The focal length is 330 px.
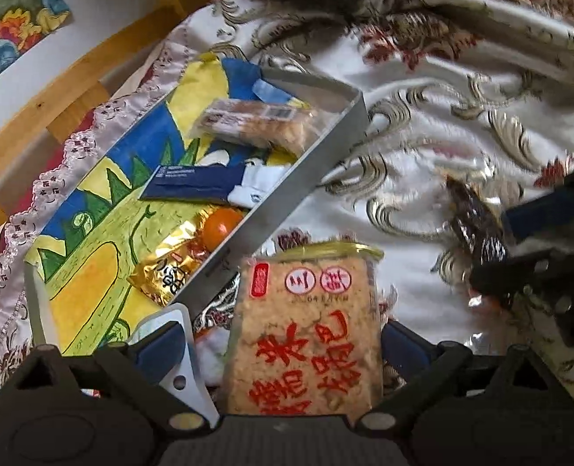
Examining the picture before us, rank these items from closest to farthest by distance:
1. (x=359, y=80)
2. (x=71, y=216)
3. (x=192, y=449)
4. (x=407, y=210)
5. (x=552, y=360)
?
(x=192, y=449), (x=552, y=360), (x=407, y=210), (x=359, y=80), (x=71, y=216)

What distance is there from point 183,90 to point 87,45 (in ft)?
0.975

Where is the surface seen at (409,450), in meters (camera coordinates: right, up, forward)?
(0.023, -0.040, 0.048)

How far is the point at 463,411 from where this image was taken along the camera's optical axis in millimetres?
55

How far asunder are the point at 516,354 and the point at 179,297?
7.13 inches

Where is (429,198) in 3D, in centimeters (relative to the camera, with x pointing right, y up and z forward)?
(9.5, 2.4, 20.4)

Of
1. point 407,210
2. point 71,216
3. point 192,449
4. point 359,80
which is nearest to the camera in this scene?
point 192,449

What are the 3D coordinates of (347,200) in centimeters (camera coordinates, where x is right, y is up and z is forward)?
(4.1, 2.3, 22.3)

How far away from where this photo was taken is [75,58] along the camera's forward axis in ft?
1.418

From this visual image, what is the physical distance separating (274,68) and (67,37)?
1.435ft

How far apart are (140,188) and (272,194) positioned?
19.6 centimetres

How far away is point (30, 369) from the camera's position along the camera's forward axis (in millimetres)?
65

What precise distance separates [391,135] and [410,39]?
12.6 cm

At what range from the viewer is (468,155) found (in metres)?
0.218

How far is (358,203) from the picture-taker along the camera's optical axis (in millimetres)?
220

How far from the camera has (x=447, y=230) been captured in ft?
0.603

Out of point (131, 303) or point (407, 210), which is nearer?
point (407, 210)

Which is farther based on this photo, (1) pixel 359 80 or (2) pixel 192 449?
(1) pixel 359 80

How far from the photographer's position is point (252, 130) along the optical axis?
259mm

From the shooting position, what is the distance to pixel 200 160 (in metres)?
0.315

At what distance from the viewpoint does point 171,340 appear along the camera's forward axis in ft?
0.404

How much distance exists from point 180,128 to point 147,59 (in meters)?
0.210

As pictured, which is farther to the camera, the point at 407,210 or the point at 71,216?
the point at 71,216
